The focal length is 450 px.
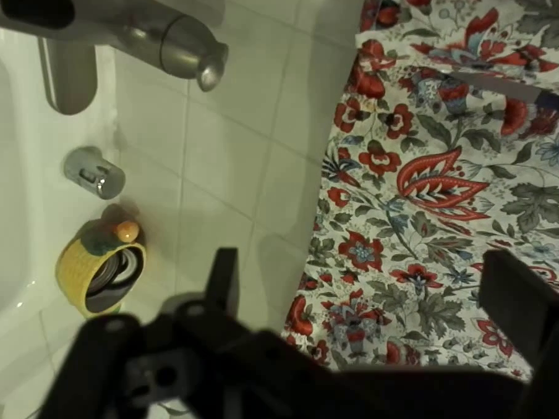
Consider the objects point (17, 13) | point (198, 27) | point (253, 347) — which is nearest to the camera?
point (253, 347)

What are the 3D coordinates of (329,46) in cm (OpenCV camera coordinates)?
(4.1, -13.6, 37.8)

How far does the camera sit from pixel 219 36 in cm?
43.4

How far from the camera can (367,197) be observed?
1.154 ft

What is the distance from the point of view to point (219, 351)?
95 millimetres

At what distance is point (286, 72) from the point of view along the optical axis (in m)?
0.411

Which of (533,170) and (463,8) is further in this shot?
(533,170)

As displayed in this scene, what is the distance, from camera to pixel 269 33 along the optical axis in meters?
0.404

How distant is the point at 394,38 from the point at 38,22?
7.03 inches

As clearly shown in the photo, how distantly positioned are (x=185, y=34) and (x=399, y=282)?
280 mm

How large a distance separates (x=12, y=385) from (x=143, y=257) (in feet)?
0.860

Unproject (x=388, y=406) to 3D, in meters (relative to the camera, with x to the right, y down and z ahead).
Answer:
(0.019, 0.035, 0.079)

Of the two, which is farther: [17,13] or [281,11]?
[281,11]

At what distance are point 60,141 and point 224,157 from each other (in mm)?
193

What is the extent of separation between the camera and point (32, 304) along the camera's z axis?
2.002 ft

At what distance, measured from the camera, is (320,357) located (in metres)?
0.468

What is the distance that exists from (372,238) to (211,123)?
21.9 cm

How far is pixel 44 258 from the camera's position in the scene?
592mm

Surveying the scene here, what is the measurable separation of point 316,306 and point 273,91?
0.213 m

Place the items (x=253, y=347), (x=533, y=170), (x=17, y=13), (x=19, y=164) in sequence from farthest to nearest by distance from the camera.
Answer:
(x=19, y=164) > (x=533, y=170) > (x=17, y=13) > (x=253, y=347)

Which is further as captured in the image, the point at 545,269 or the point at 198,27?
the point at 198,27

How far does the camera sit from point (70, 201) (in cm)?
57.8

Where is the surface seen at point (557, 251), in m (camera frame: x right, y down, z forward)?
(0.173, 0.026, 0.283)
